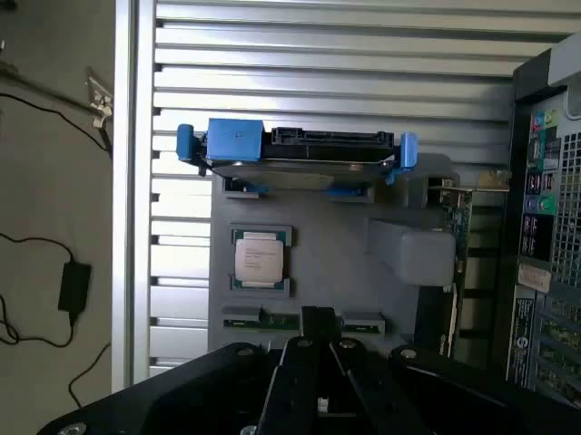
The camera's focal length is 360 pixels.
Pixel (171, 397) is 26 centimetres above the table.
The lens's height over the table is 34 centimetres.
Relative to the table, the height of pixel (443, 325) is 8 centimetres.
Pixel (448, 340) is 8 centimetres above the table.
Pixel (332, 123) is 0 centimetres above the table.
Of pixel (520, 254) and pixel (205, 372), pixel (520, 254) is lower.
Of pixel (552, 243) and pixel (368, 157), pixel (368, 157) is higher.
